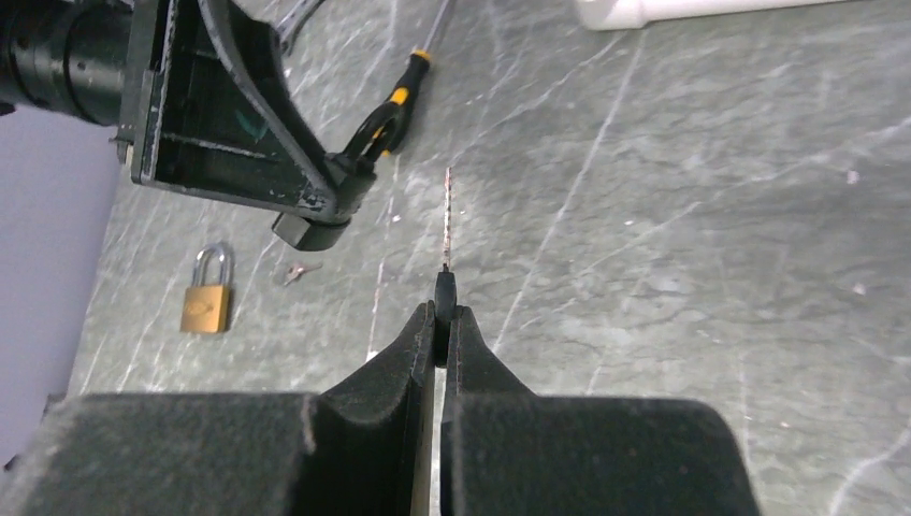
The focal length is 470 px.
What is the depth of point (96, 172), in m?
0.668
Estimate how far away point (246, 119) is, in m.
0.216
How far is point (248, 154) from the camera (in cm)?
21.7
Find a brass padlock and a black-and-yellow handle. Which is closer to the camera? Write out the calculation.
Brass padlock: at (203, 319), depth ≈ 50.0 cm
Black-and-yellow handle: at (406, 90), depth ≈ 42.3 cm
Depths: 42.3 < 50.0
Closer: black-and-yellow handle
